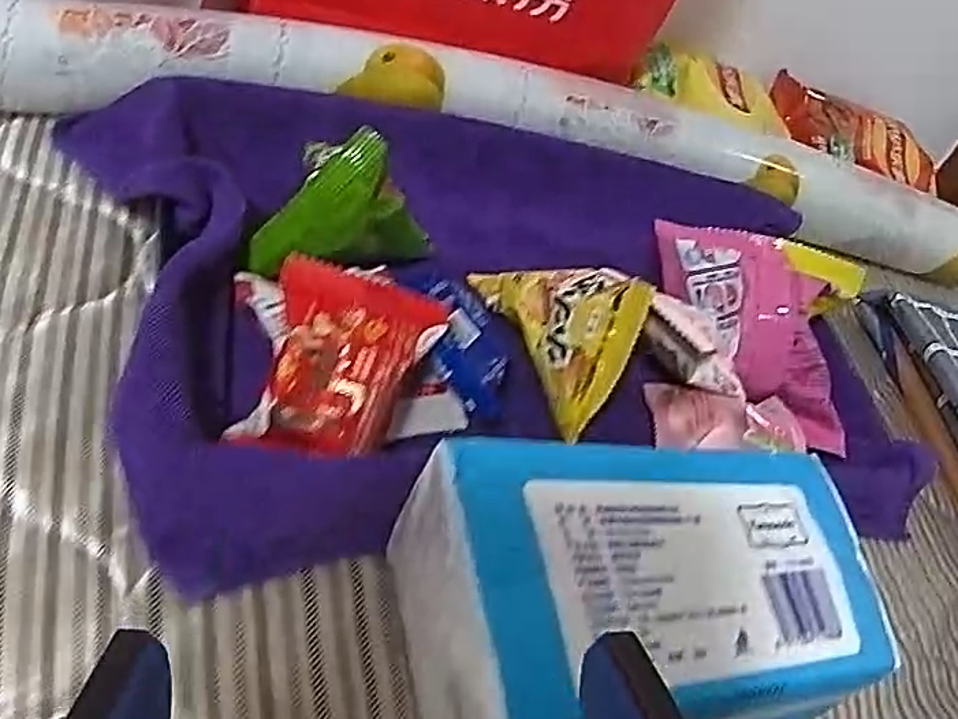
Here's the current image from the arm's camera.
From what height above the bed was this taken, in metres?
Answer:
Approximately 0.227 metres
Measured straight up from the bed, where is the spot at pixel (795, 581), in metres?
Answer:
Approximately 0.060 metres
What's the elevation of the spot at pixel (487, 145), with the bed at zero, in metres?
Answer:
Approximately 0.030 metres
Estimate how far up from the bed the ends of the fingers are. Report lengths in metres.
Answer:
Approximately 0.108 metres
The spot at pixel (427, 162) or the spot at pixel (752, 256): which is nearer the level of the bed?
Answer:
The spot at pixel (427, 162)
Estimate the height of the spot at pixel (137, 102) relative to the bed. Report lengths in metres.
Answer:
Approximately 0.032 metres
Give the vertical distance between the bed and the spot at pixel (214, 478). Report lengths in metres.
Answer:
Approximately 0.035 metres
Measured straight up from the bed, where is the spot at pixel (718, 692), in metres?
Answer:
Approximately 0.056 metres
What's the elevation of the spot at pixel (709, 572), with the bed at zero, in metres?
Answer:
Approximately 0.059 metres
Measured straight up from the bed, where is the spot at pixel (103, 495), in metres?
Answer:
Approximately 0.000 metres
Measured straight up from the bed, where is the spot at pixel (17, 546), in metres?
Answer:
Approximately 0.000 metres
